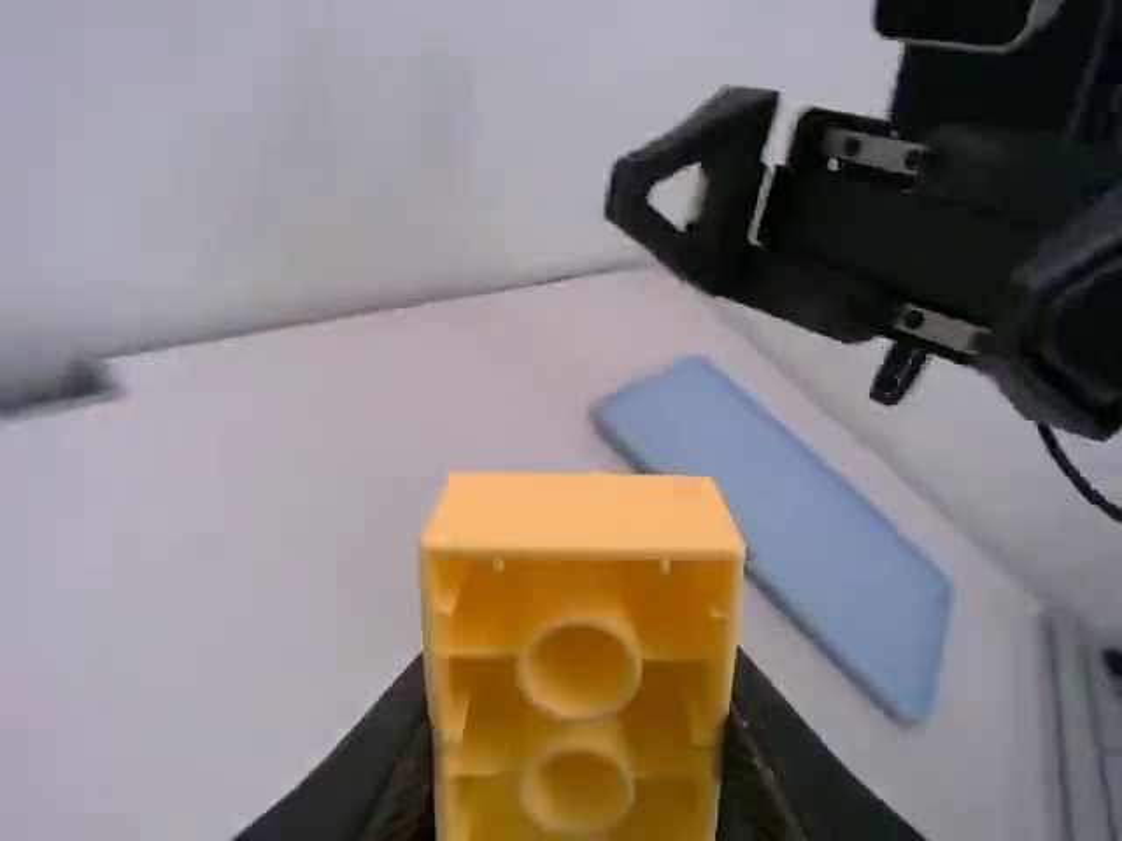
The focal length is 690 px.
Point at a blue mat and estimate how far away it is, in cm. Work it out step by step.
Location: (789, 526)
Edges: (644, 378), (939, 668)
Span in the image = √((939 − 644)² + (668 − 378)²) = 414 px
Real span ≈ 38.9 cm
Distance from the camera = focal length × real span / span in the image = 690 × 38.9 / 414 = 64.8 cm
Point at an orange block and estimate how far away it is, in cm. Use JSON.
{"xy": [588, 512], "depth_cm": 7.8}
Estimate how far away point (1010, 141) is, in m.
0.176
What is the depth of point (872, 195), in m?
0.214
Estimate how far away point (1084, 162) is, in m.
0.166
